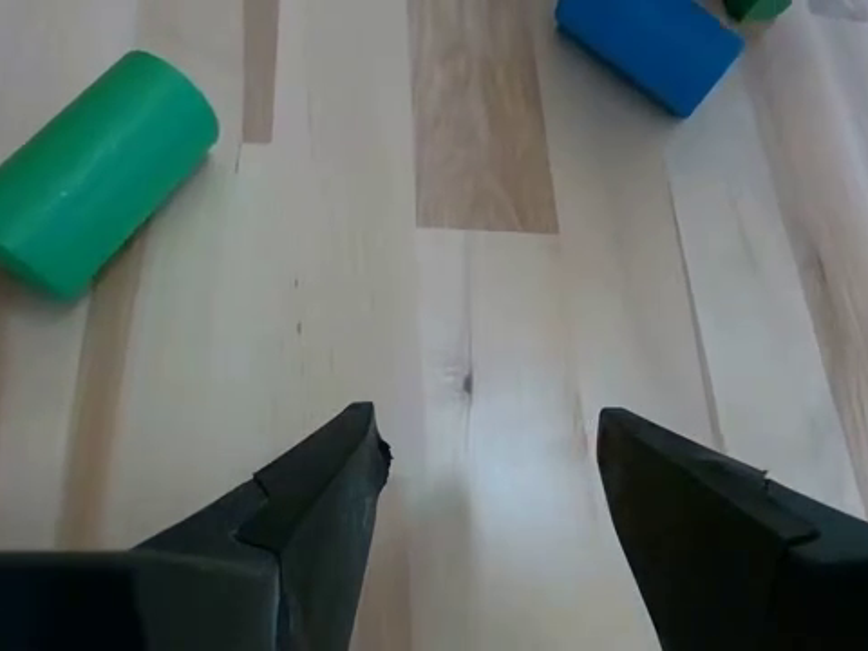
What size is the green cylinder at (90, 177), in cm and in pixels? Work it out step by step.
Actual span ≈ 6.2 cm
Edges: (4, 264), (188, 80)
Apparent span = √((188 - 4)² + (264 - 80)²) = 260 px
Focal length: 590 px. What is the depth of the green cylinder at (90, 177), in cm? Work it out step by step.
Depth = focal length · actual span / apparent span = 590 · 6.2 / 260 = 14.1 cm
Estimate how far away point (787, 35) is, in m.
0.24
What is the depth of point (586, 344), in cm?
17.6
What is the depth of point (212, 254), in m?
0.16
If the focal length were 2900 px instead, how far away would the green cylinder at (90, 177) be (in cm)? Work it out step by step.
Depth = focal length · actual span / apparent span = 2900 · 6.2 / 260 = 69.2 cm
